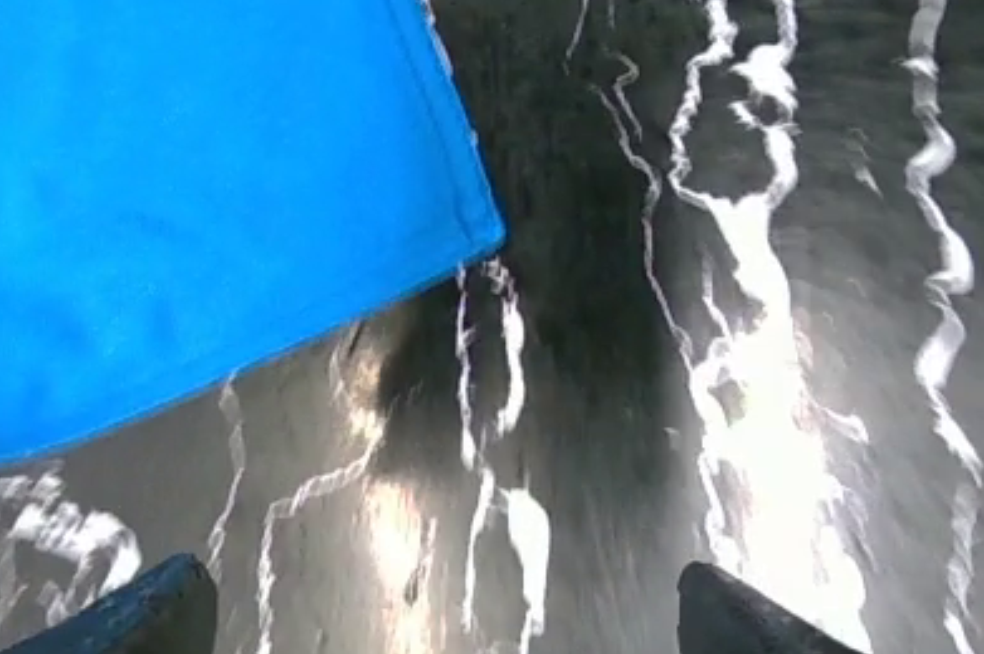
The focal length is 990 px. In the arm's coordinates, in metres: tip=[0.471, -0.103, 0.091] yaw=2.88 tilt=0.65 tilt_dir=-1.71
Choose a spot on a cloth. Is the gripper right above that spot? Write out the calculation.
Cloth: pixel (44, 134)
Going straight down, the gripper lands at: (486, 474)
Gap right in the picture ≈ -0.096 m
Gap up in the picture ≈ 0.072 m
Picture right, in the arm's axes = (cos(yaw), sin(yaw)) = (cos(2.88), sin(2.88)) = (-0.966, 0.259)
Picture up, in the arm's axes = (-sin(yaw), cos(yaw)) = (-0.259, -0.966)
Move = gap right × picture right + gap up × picture up = -0.096 × (-0.966, 0.259) + 0.072 × (-0.259, -0.966) = (0.074, -0.094) m
Target = tip + move = (0.471, -0.103) + (0.074, -0.094) = (0.545, -0.197) m
Distance to move = √(0.074² + (-0.094)²) = 0.120 m
Lined up (within 0.02 m)? 0.120 ≥ 0.02, so no
